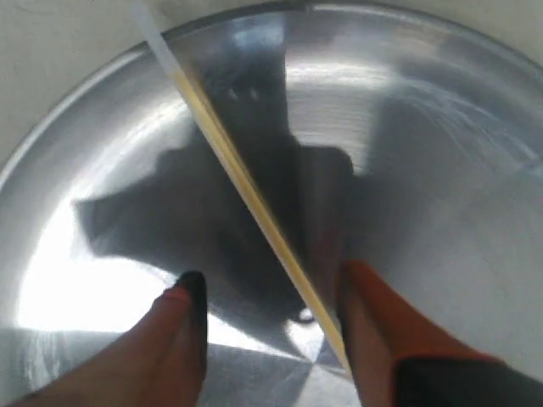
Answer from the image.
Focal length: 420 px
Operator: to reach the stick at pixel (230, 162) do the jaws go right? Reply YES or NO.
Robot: NO
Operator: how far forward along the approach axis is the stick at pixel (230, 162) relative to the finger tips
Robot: 4.5 centimeters
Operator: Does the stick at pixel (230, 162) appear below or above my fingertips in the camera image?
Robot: above
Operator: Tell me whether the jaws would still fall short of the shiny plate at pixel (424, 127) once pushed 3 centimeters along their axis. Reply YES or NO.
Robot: YES
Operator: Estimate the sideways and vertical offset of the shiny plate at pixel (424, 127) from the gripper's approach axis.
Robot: right 5.5 centimeters, up 4.1 centimeters
